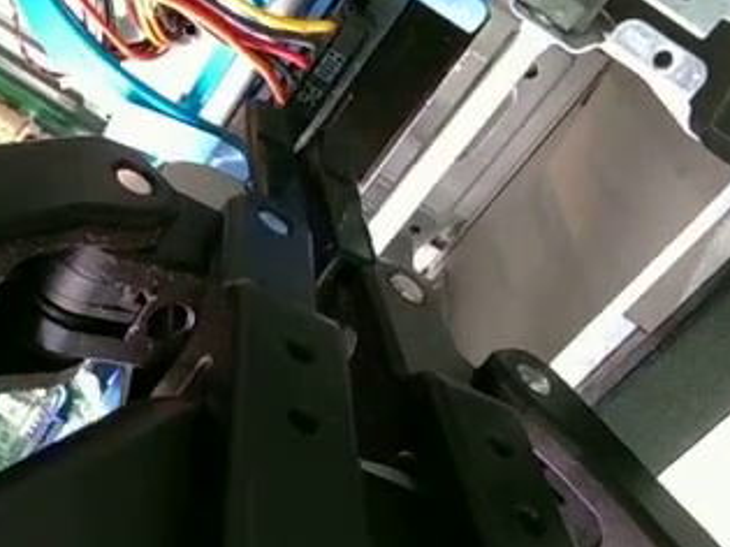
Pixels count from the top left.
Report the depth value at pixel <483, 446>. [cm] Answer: about 10 centimeters
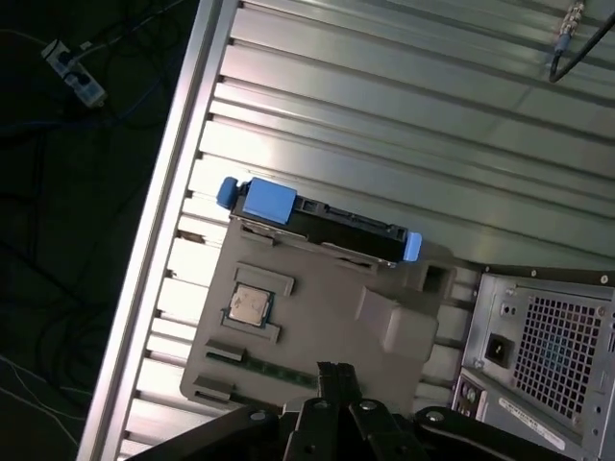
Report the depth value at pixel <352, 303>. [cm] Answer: about 37 centimeters
